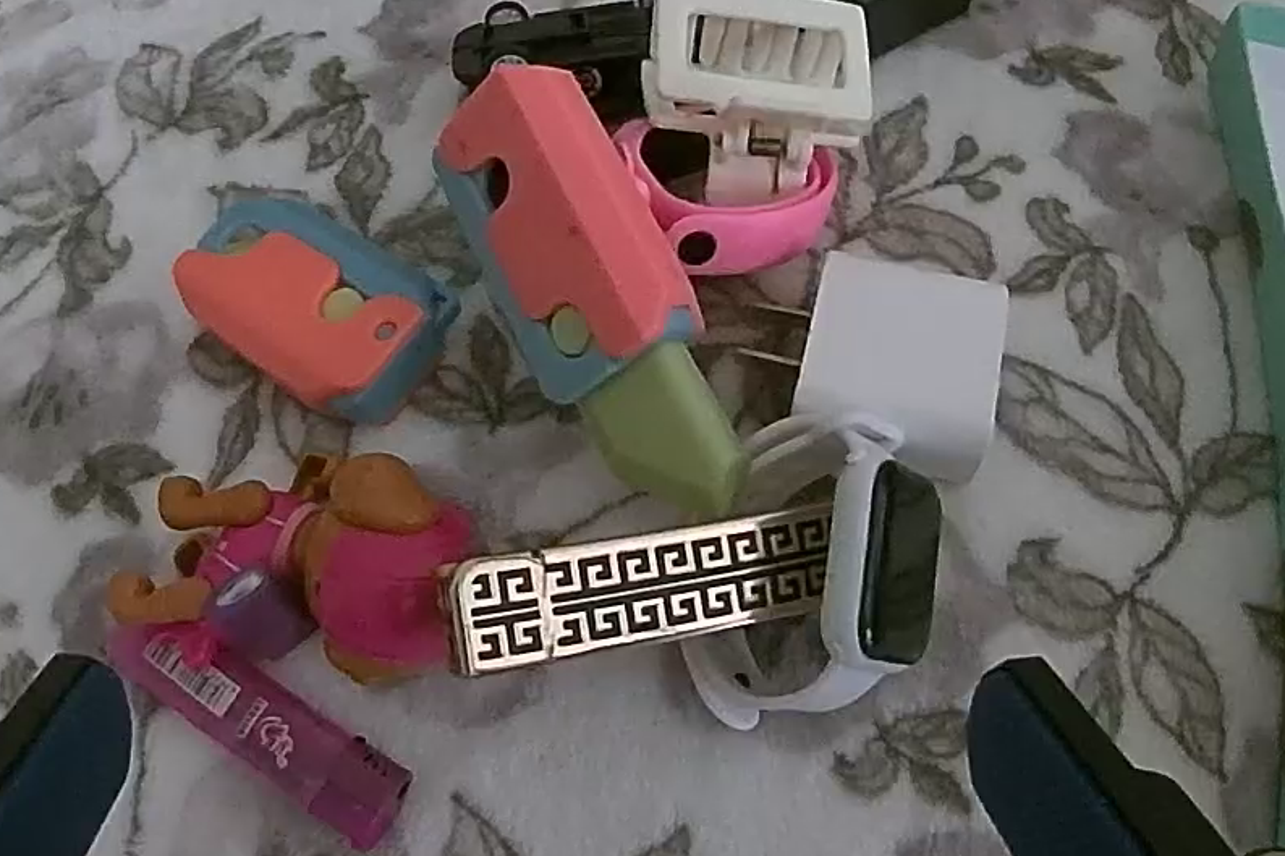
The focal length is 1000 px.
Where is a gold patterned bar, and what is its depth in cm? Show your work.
Location: (740, 572)
Endpoints: (633, 536), (649, 639)
Apparent size = sqrt((649 - 633)**2 + (639 - 536)**2) = 104 px
Actual size ~ 1.9 cm
Distance from the camera = focal length * actual size / apparent size = 1000 * 1.9 / 104 = 18.3 cm
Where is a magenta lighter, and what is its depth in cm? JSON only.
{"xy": [326, 769], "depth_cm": 19.0}
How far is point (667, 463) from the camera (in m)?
0.19
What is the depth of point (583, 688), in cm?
20.0
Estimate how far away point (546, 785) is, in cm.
19.2
